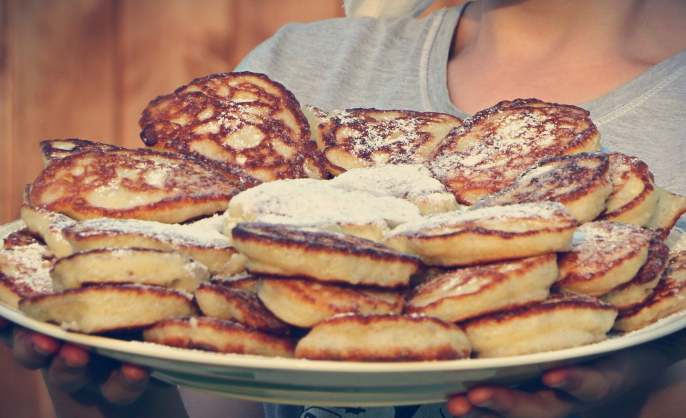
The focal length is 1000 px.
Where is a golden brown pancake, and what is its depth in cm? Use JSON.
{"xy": [130, 187], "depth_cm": 42.2}
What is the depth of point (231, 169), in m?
0.47
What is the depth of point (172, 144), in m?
0.48
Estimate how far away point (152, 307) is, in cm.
34.0
